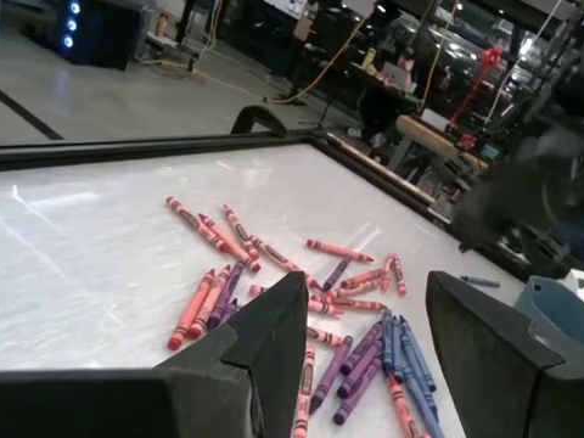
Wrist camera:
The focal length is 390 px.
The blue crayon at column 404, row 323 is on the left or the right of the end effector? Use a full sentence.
Horizontally, the blue crayon at column 404, row 323 is offset from the gripper to the right.
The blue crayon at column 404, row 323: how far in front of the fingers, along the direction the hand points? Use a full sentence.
To be level with the blue crayon at column 404, row 323, the gripper must still advance 21.6cm.
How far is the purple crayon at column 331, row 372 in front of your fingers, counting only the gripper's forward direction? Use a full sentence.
The fingertips would draw level with the purple crayon at column 331, row 372 after a forward move of 13.2cm.
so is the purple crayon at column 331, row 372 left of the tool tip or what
yes
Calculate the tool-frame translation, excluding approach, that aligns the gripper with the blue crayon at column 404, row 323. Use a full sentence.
To line the gripper up with the blue crayon at column 404, row 323 in its own frame, it should move 5.8cm to the right and 16.0cm down.
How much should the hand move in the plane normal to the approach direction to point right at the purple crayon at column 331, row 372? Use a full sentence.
In the gripper's own frame, pointing the fingers straight at the purple crayon at column 331, row 372 calls for a shift of 1.0cm to the left and 14.4cm down.
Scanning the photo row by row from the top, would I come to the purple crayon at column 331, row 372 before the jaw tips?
No.
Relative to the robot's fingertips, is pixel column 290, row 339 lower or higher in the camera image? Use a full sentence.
Pixel column 290, row 339 is lower in the camera image.
